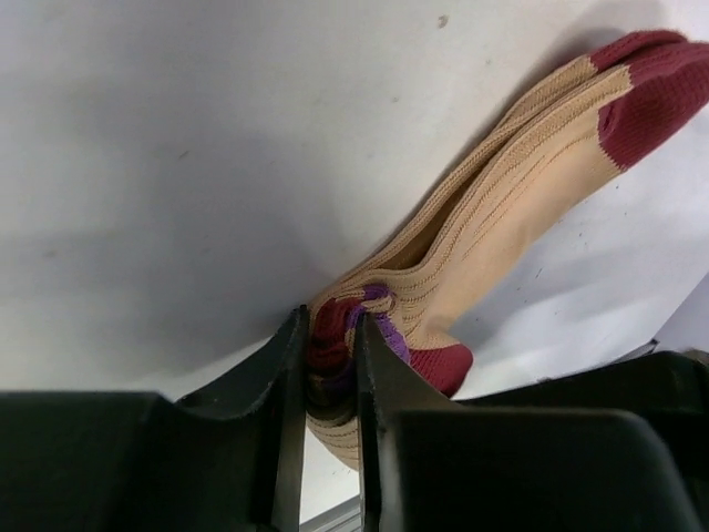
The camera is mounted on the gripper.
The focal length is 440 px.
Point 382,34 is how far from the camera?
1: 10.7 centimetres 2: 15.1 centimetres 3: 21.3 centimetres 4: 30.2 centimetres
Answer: 1: 10.7 centimetres
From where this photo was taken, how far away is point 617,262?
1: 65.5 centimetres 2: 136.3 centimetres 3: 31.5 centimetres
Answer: 3: 31.5 centimetres
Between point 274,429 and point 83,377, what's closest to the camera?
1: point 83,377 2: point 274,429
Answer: 2: point 274,429
